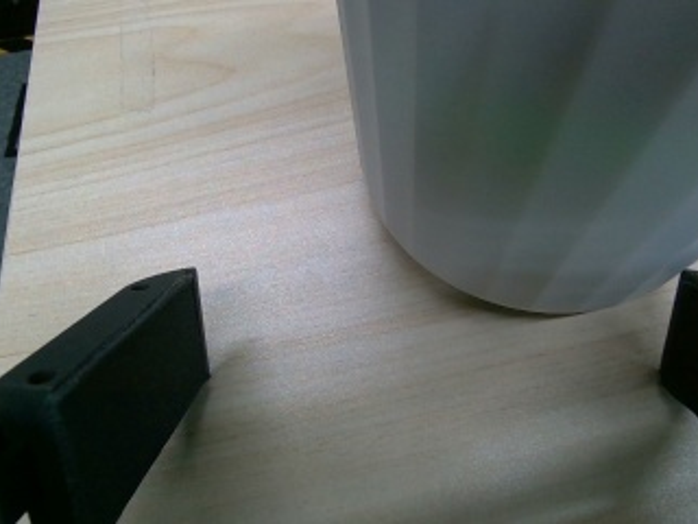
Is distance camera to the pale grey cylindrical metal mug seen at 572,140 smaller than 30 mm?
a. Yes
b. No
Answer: b. No
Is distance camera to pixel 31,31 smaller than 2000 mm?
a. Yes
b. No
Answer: a. Yes
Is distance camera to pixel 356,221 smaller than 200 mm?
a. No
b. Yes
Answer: b. Yes
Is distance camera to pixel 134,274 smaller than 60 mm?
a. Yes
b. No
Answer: b. No
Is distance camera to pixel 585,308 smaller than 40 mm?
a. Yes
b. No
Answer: b. No
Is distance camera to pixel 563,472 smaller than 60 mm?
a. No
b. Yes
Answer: a. No
